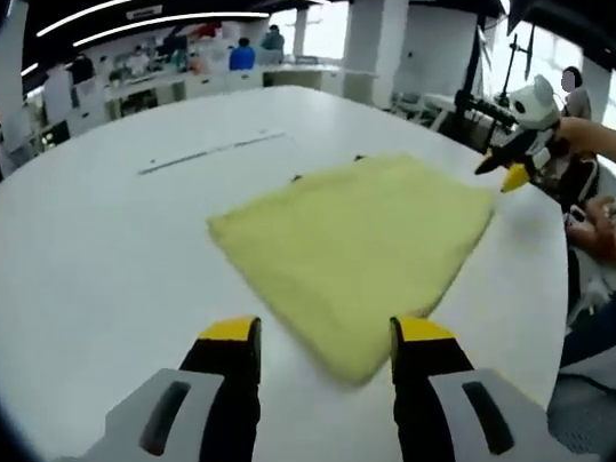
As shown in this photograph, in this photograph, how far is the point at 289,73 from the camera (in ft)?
8.938

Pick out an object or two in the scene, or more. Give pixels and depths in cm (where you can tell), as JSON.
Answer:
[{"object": "white table", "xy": [87, 256]}, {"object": "yellow garment", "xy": [349, 245], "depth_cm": 23.5}]

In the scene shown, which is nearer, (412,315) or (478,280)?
(412,315)

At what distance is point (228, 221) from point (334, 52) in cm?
538.3

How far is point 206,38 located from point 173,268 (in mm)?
6281

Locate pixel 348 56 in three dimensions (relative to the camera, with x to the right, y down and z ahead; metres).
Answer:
(0.659, -3.066, 3.433)

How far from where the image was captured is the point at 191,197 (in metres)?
0.286

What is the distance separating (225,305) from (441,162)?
465 millimetres

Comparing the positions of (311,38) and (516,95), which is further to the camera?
(311,38)

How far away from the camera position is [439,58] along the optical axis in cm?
298.3

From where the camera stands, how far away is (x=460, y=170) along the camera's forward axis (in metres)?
0.408

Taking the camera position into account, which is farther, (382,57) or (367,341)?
(382,57)

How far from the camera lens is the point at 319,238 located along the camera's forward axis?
241 millimetres

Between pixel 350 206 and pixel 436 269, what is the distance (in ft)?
0.407

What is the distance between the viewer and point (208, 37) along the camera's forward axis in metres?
3.968

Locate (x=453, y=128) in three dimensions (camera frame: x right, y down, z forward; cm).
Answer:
(55.0, -38.7, 74.4)

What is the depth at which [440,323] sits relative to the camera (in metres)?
0.170

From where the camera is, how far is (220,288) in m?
0.191
